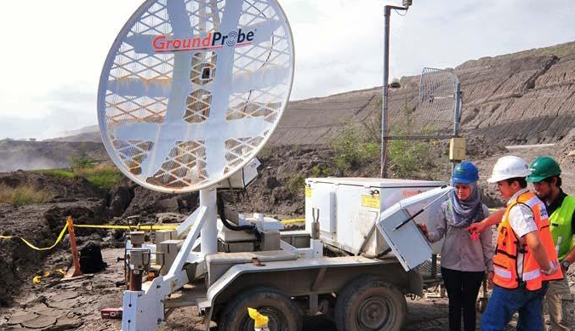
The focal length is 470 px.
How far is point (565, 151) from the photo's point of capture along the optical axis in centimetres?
2251

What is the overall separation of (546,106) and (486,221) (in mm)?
34824

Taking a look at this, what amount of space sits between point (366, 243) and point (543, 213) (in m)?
2.00

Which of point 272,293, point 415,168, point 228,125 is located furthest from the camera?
point 415,168

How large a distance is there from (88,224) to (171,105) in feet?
34.7

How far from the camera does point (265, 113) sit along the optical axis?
5.50 metres

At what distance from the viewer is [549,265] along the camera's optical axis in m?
3.76

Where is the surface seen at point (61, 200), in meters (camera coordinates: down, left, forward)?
(1.35, 8.74, 18.55)

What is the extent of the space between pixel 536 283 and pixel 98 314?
19.4 feet

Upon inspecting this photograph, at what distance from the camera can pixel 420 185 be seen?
5.35 m

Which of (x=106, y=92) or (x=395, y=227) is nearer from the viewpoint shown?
(x=395, y=227)

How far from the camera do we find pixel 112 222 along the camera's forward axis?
17.6 m

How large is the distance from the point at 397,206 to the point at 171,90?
318cm

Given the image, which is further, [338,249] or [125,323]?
[338,249]

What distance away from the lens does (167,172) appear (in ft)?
18.2

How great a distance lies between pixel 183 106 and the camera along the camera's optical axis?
5.99 m

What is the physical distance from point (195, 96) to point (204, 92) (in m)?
0.14

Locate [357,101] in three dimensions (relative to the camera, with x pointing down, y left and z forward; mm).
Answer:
(-7268, -7998, 53776)

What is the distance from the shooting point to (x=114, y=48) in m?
5.90

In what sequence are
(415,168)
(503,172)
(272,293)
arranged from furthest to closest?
(415,168)
(272,293)
(503,172)

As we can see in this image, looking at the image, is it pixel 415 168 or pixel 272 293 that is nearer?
pixel 272 293

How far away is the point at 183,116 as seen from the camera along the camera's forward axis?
235 inches

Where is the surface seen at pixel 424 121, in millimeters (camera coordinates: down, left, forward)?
(-1143, -3546, 12148)
